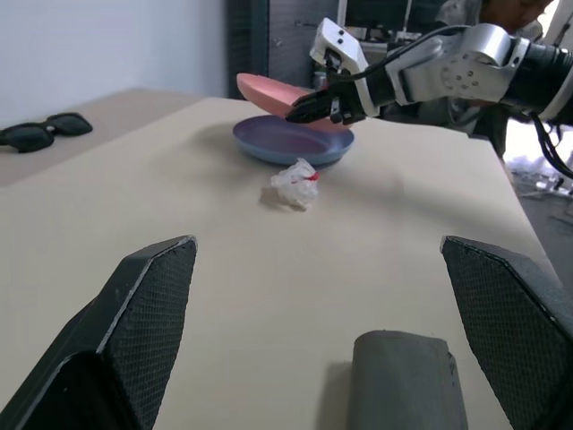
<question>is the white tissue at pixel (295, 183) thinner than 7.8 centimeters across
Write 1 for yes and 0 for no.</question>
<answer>1</answer>
